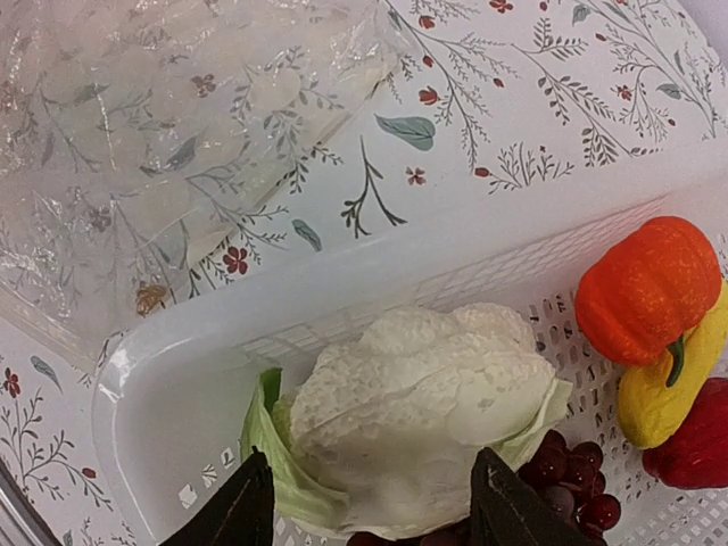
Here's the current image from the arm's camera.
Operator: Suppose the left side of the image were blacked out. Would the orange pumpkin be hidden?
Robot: no
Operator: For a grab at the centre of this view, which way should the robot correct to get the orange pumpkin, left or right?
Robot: right
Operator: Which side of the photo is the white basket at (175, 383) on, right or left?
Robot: left
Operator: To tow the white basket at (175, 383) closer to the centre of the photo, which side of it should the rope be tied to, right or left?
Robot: right
